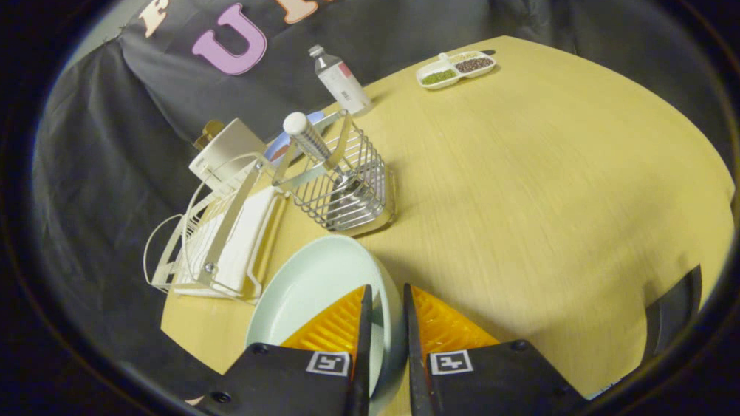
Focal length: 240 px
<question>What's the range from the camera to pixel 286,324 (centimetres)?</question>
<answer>Approximately 20.3 cm</answer>
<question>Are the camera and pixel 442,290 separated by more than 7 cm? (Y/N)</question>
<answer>Y</answer>
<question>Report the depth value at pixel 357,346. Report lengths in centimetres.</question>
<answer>Approximately 8.5 cm</answer>
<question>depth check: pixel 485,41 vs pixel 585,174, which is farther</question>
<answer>Pixel 485,41</answer>
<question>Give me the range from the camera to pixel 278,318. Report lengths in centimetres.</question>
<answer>Approximately 21.2 cm</answer>
